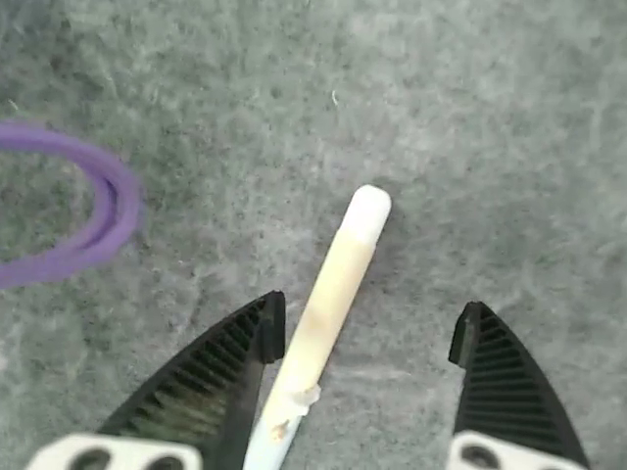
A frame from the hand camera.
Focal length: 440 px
Input: In this picture, how far from the camera is pixel 379,288 (cm)? A rough figure will do. Spell it out.
Output: Fourteen centimetres
Input: Distance of pixel 597,99 relative to pixel 133,95 (cm)? A rough figure will do. Spell it out.
Output: Fourteen centimetres
Input: Estimate depth: pixel 597,99. (Unit: cm) A rough figure will do. Spell it out.
Output: Thirteen centimetres
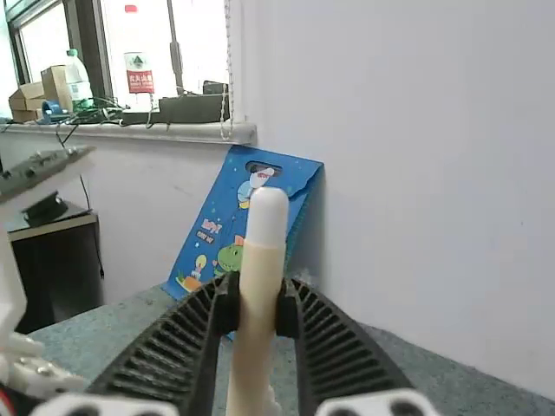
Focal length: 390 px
Input: In this picture, how far from the camera is pixel 61,26 (cm)? A rough figure will do. Spell it out.
Output: One hundred fifty-eight centimetres
Input: Distance of pixel 269,59 relative to pixel 70,23 (cm)? A rough figure will do. Spell it out.
Output: One hundred fifteen centimetres
Input: Estimate depth: pixel 190,118. (Unit: cm) A rough figure will do. Spell it out.
Output: Seventy centimetres
